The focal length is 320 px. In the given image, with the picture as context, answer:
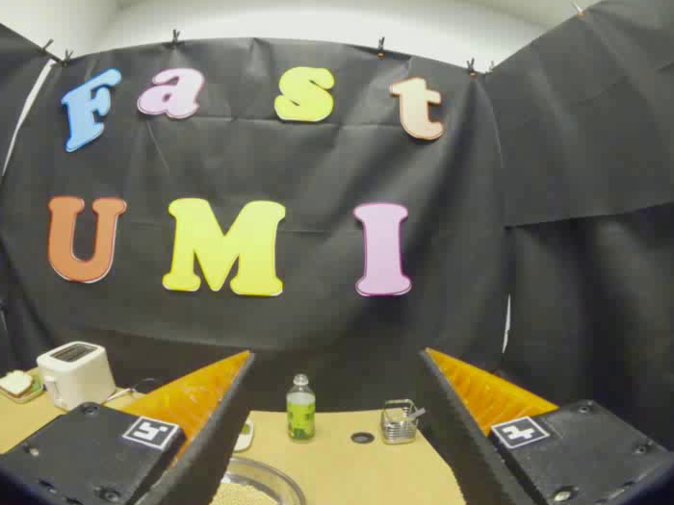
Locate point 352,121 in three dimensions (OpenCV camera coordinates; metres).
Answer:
(0.057, -0.515, 0.985)

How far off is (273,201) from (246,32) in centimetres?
87.3

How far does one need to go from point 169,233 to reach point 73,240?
1.124 ft

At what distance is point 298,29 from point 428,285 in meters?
1.32

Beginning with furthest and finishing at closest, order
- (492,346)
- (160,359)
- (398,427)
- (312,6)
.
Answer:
1. (312,6)
2. (492,346)
3. (160,359)
4. (398,427)

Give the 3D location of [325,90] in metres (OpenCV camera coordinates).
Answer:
(-0.039, -0.669, 0.988)

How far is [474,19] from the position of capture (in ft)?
3.84

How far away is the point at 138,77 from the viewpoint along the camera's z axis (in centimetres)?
75.5

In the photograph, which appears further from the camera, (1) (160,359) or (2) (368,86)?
(2) (368,86)

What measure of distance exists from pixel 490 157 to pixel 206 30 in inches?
50.42

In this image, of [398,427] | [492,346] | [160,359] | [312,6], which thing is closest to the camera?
[398,427]

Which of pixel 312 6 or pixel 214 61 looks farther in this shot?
pixel 312 6

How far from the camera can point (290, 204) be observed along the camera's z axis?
92.5cm

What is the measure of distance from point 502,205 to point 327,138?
0.67 meters

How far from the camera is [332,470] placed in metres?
0.48

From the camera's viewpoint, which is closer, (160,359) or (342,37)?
(160,359)

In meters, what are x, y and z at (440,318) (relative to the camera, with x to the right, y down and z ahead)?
(0.333, 0.246, 0.938)

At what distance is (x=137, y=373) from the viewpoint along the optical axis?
76.0cm

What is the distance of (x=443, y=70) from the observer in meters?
1.04

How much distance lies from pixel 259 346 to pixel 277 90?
981 mm

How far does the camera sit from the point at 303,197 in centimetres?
93.0

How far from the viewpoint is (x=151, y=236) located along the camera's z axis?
81.0 centimetres

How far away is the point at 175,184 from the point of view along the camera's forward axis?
0.84 meters
